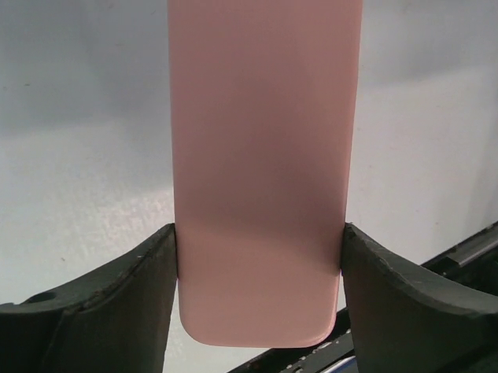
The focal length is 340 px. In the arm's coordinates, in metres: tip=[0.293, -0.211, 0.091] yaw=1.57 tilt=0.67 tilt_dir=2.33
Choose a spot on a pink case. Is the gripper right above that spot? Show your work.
Pink case: pixel (263, 53)
Going straight down, the gripper lands at: (261, 230)
Offset right in the picture ~ -0.003 m
Offset up in the picture ~ 0.074 m
Picture right, in the arm's axes = (cos(yaw), sin(yaw)) = (cos(1.57), sin(1.57)) = (0.001, 1.000)
Picture up, in the arm's axes = (-sin(yaw), cos(yaw)) = (-1.000, 0.001)
Move = offset right * picture right + offset up * picture up = -0.003 * (0.001, 1.000) + 0.074 * (-1.000, 0.001) = (-0.074, -0.003) m
Goal = tip + move = (0.293, -0.211) + (-0.074, -0.003) = (0.219, -0.214) m
Length of the move = sqrt((-0.074)**2 + (-0.003)**2) = 0.074 m
Lined up (within 0.02 m)? 0.074 >= 0.02, so no
